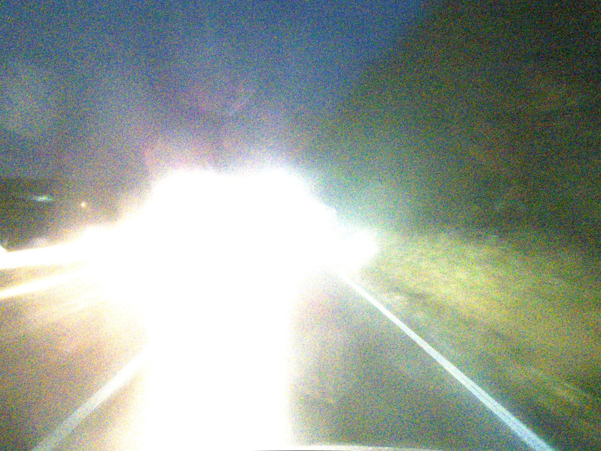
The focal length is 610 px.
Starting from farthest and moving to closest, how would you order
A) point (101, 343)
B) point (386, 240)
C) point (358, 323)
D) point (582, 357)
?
1. point (386, 240)
2. point (358, 323)
3. point (101, 343)
4. point (582, 357)

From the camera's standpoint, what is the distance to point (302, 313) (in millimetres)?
10266

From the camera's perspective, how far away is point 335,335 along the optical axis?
8385 millimetres

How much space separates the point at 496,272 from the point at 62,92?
26480 mm

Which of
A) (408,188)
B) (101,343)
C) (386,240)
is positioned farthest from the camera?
(408,188)

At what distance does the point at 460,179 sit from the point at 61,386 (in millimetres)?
19573

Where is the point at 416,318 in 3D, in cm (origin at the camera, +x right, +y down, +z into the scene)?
(190, 145, 995)

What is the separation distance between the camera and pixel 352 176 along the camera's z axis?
48.7m

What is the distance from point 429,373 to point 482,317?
455cm

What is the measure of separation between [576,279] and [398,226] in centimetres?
1698

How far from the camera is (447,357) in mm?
7055

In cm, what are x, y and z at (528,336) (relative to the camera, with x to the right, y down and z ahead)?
(322, 149, 857)

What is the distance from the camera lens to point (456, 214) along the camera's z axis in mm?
24631

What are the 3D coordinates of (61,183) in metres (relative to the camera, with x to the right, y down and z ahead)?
(-12.68, -2.10, 32.15)

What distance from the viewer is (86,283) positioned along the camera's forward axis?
49.7 ft

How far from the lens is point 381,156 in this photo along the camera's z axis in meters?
37.2

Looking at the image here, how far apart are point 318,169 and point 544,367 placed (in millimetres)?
49285

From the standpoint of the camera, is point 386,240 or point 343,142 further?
point 343,142

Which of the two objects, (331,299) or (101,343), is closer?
(101,343)

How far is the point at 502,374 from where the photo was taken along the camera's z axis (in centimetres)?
639

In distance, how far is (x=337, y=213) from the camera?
52566mm

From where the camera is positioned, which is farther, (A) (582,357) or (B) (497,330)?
(B) (497,330)

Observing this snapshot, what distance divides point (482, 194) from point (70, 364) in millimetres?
18487
